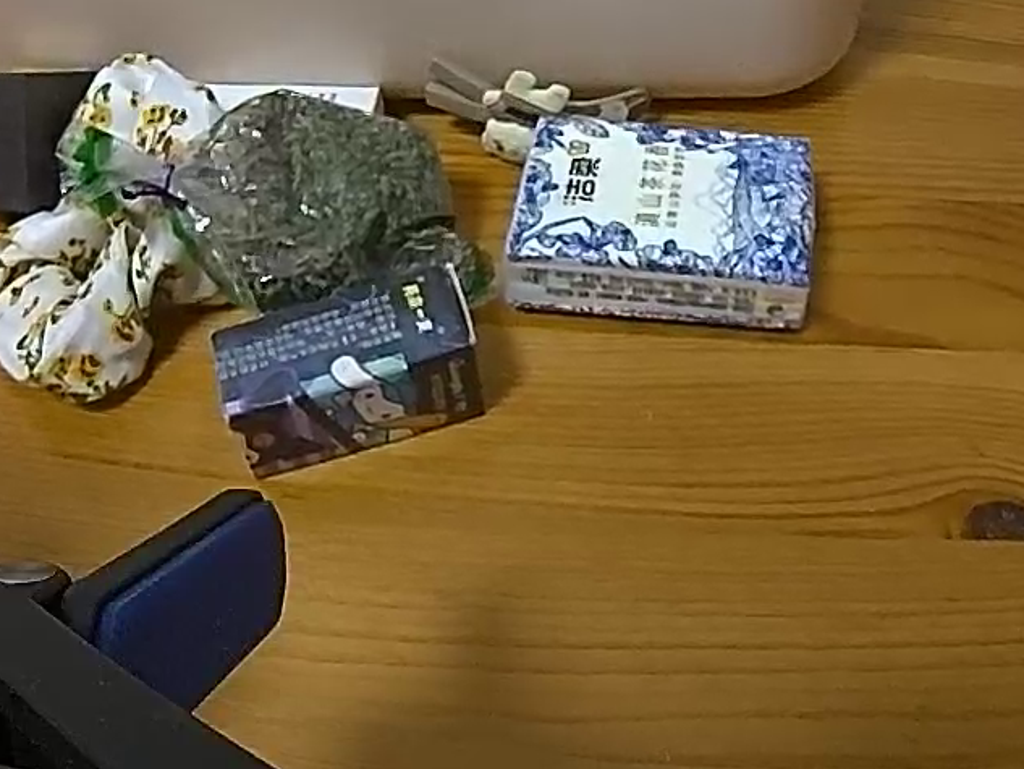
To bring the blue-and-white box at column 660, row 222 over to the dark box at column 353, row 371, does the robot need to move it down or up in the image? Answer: Down
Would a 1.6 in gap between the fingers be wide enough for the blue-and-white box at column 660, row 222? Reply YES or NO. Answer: NO
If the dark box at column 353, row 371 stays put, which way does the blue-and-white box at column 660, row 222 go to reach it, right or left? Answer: Left
